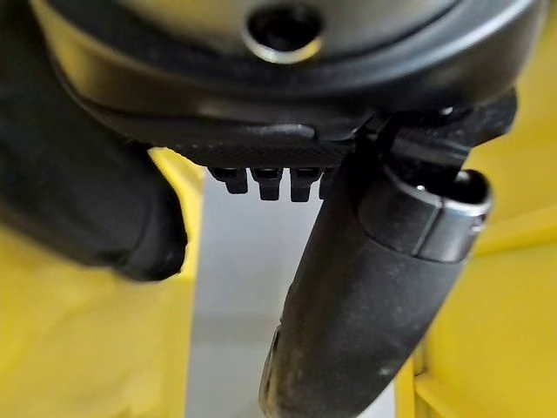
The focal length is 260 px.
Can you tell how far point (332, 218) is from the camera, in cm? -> Maybe 6.4 cm.
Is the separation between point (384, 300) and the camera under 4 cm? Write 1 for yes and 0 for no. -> 0
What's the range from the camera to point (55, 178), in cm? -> I'd say 16.0 cm.
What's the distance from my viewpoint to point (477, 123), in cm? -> I'd estimate 4.9 cm.
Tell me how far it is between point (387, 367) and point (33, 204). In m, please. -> About 0.198 m.
